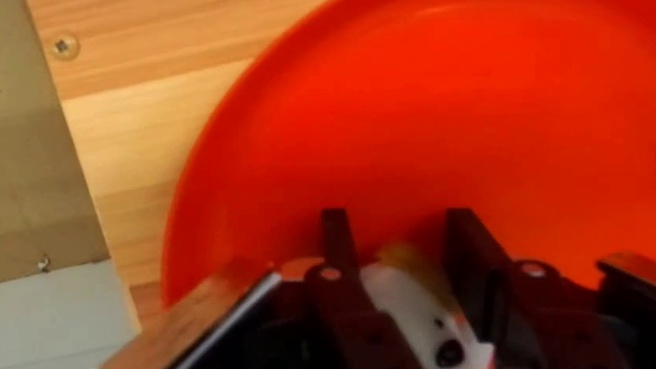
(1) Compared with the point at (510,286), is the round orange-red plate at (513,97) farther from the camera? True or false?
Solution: true
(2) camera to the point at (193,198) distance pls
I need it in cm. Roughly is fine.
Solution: approximately 16 cm
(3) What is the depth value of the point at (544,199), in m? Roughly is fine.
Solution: approximately 0.18 m
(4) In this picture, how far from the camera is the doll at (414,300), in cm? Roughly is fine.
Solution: approximately 16 cm
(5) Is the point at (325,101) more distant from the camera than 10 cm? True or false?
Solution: true
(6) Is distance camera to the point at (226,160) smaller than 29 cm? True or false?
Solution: true
